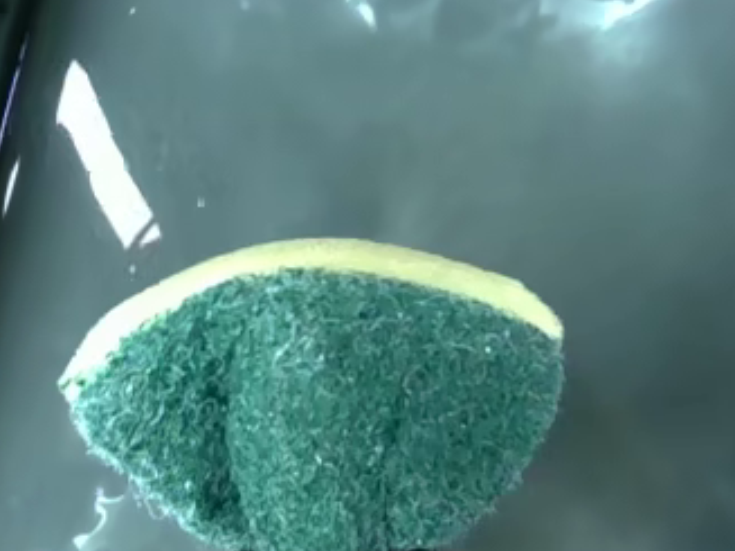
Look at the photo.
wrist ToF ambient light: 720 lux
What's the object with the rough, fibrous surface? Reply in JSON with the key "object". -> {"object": "scouring sponge"}
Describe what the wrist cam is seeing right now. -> A green and yellow scouring sponge is in the lower part of the view, bent so its yellow layer arches over the rough green side. Behind it is a dark grey, shiny surface with bright light reflections. A small pale curly strand lies near the lower left.
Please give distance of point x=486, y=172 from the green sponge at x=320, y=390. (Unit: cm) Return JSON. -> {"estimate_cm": 8.0}
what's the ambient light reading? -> The ambient light reading is 720 lux.
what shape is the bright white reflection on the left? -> long, narrow slanted strip
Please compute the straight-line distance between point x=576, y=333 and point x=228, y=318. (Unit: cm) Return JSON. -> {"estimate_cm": 8.8}
